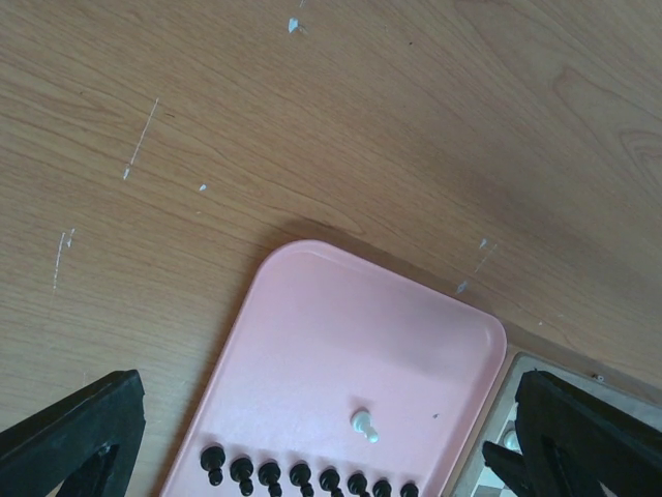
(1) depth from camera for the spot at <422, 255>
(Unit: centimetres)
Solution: Depth: 29.6cm.
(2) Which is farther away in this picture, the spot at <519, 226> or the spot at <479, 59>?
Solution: That's the spot at <519, 226>.
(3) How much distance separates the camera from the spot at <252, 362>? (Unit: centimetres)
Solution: The camera is 26.1cm from the spot at <252, 362>.
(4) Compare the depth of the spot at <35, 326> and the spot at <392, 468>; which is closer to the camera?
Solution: Pretty sure it's the spot at <35, 326>.
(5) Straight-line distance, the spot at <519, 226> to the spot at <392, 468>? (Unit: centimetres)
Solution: 22.0cm
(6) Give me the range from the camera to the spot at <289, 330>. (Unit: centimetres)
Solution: Approximately 26.6cm.
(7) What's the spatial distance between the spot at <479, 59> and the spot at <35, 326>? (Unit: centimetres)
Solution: My estimate is 32.2cm.
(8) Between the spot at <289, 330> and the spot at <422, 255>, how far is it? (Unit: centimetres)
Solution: Estimated: 11.1cm.
